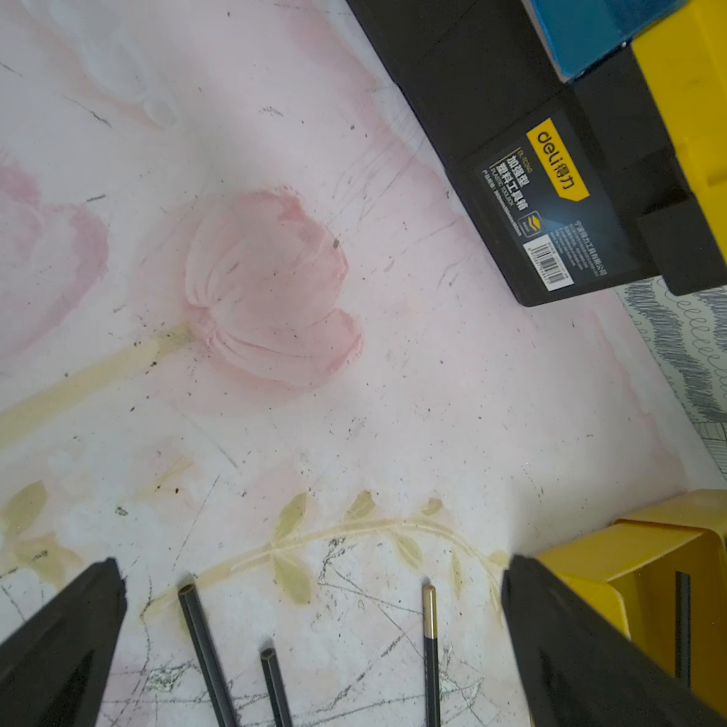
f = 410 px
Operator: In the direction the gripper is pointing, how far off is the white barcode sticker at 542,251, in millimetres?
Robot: 244mm
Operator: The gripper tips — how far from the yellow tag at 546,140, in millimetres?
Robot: 289mm
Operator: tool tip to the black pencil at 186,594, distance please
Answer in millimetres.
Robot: 104mm
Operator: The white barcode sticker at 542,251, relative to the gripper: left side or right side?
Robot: right
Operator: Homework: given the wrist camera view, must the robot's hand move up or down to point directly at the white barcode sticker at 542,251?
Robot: up
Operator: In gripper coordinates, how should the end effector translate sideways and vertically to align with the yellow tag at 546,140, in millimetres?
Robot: right 151mm, up 85mm
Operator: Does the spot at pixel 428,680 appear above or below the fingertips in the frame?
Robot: below
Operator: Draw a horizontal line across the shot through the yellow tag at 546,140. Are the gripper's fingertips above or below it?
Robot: below
